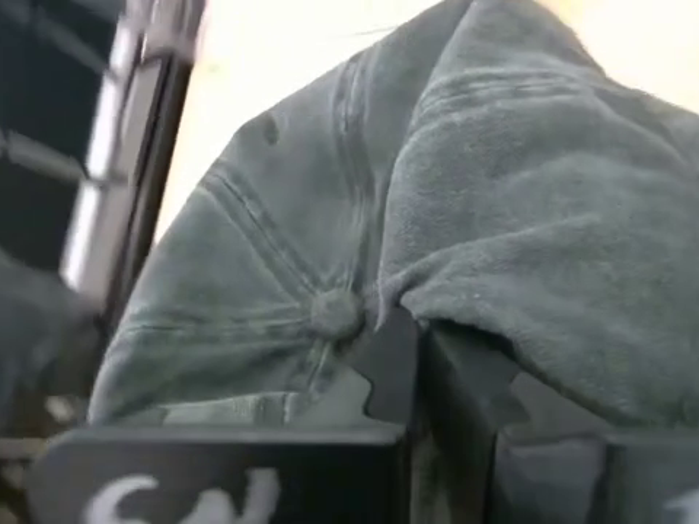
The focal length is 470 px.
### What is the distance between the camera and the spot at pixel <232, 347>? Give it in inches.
Its depth is about 5.4 in.

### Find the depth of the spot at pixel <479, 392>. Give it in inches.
Around 2.7 in.

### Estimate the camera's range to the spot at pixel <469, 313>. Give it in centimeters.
It's about 9.1 cm away.

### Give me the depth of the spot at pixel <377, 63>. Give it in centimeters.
Close to 14.8 cm.

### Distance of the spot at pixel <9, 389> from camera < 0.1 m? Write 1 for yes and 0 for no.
0

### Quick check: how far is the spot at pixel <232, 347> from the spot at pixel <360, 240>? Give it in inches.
Just about 1.9 in.

